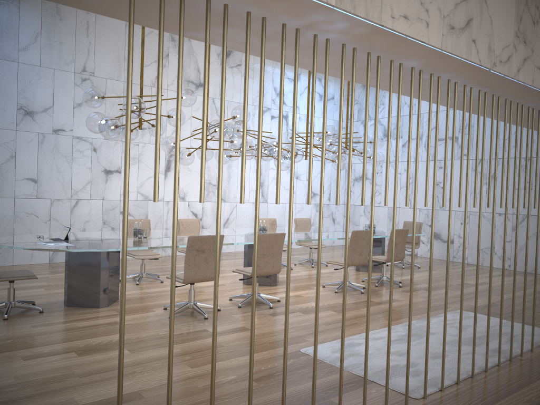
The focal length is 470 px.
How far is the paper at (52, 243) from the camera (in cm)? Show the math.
Endpoints: (38, 243), (68, 243)
True size ~ 35.5 cm
Size in pixels = 68 - 38 = 30 px
Distance = focal length * true size / size in pixels = 470 * 35.5 / 30 = 556.2 cm
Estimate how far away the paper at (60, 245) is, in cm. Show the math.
Endpoints: (42, 245), (73, 244)
True size ~ 35.5 cm
Size in pixels = sqrt((73 - 42)**2 + (245 - 244)**2) = 31 px
Distance = focal length * true size / size in pixels = 470 * 35.5 / 31 = 538.2 cm
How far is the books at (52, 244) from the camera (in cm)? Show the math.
Endpoints: (40, 244), (69, 244)
True size ~ 33.8 cm
Size in pixels = 69 - 40 = 29 px
Distance = focal length * true size / size in pixels = 470 * 33.8 / 29 = 547.8 cm
